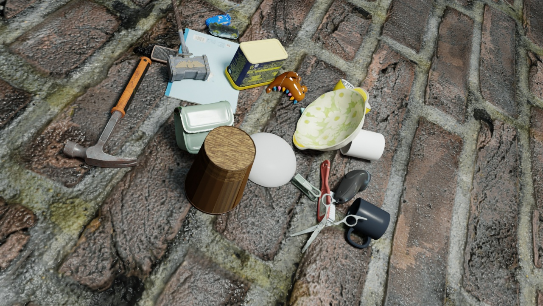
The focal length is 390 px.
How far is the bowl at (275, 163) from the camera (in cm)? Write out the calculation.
Edges: (270, 133), (270, 187)
True size across the view ≈ 13.0 cm
Size in pixels = 187 - 133 = 54 px
Distance = focal length · true size / size in pixels = 390 · 13.0 / 54 = 93.9 cm
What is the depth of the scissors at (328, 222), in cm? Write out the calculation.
Edges: (301, 252), (366, 218)
True size across the view ≈ 16.2 cm
Size in pixels = √((366 - 301)² + (252 - 218)²) = 73 px
Distance = focal length · true size / size in pixels = 390 · 16.2 / 73 = 86.5 cm
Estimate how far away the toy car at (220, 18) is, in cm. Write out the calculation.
Edges: (205, 21), (239, 5)
True size across the view ≈ 10.8 cm
Size in pixels = √((239 - 205)² + (21 - 5)²) = 38 px
Distance = focal length · true size / size in pixels = 390 · 10.8 / 38 = 110.8 cm
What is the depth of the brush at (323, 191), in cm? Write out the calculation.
Edges: (322, 161), (322, 218)
True size across the view ≈ 13.6 cm
Size in pixels = 218 - 161 = 57 px
Distance = focal length · true size / size in pixels = 390 · 13.6 / 57 = 93.1 cm
